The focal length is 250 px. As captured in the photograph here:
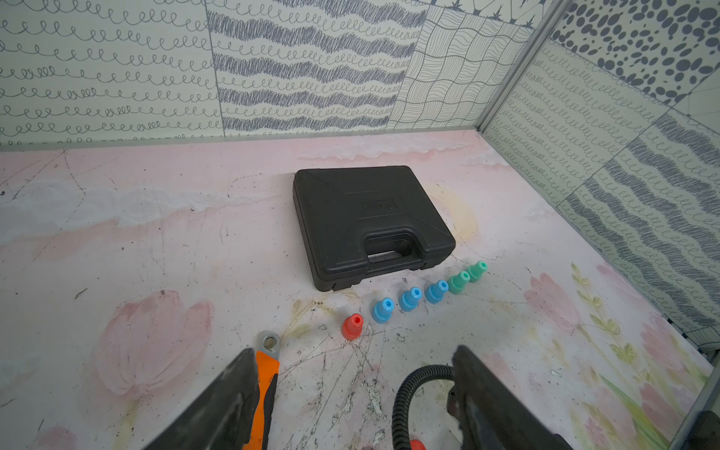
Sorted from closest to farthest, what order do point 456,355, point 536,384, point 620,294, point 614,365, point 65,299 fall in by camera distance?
point 456,355, point 65,299, point 536,384, point 614,365, point 620,294

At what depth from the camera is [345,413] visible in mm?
290

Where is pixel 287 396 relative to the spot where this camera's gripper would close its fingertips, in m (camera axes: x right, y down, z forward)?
(-0.077, 0.138, 0.191)

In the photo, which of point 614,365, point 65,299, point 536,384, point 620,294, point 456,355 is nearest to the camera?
point 456,355

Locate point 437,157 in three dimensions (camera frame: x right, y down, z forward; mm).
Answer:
(219, -153, 674)

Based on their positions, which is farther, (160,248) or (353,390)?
(160,248)

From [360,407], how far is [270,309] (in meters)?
0.16

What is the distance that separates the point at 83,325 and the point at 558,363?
0.64 metres

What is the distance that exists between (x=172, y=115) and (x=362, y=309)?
0.47m

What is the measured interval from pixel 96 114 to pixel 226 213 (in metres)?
0.27

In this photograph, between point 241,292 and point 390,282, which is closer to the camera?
point 241,292

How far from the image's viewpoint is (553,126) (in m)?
0.71

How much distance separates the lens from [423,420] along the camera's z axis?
305mm

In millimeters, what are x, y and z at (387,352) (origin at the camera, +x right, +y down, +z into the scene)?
(44, 169, 342)

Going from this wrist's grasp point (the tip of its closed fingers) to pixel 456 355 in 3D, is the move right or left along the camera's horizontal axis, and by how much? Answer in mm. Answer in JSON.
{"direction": "right", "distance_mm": 37}

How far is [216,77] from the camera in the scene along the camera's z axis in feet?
1.48

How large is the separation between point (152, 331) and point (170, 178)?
0.24 meters

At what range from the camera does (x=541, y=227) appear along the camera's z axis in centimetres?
60.0

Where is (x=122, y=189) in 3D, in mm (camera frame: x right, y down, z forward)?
(-355, -41, 385)

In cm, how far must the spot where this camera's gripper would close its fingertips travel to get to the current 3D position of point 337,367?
25.4

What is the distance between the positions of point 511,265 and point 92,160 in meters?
0.76

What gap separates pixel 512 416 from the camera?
2.50 inches

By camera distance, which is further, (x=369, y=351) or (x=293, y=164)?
(x=293, y=164)

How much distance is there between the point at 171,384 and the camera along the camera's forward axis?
26.7 cm

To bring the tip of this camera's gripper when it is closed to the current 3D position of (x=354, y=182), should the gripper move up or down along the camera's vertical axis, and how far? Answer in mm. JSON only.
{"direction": "up", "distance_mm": 109}

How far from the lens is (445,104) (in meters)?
0.75

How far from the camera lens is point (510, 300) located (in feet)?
1.47
